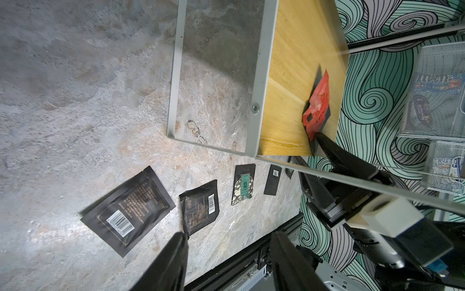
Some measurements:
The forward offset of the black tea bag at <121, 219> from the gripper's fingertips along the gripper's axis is 8.9 cm.
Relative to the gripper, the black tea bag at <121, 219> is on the left.
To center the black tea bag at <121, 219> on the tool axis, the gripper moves 14.1 cm left and 8.6 cm down.
